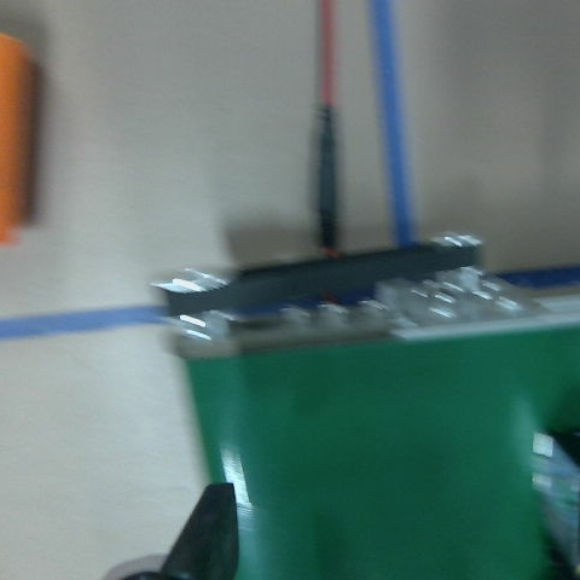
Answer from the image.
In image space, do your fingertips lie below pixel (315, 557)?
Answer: no
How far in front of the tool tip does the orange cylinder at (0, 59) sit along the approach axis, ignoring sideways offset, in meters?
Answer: 0.087 m
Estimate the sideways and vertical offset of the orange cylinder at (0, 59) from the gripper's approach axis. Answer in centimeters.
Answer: left by 16.2 cm; up by 14.5 cm
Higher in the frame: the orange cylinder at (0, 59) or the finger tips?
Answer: the orange cylinder at (0, 59)
